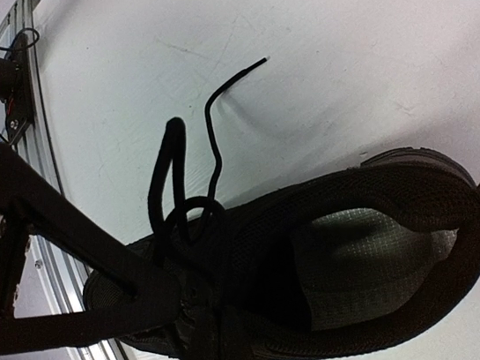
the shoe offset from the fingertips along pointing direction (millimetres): 49
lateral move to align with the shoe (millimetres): 43 to the right
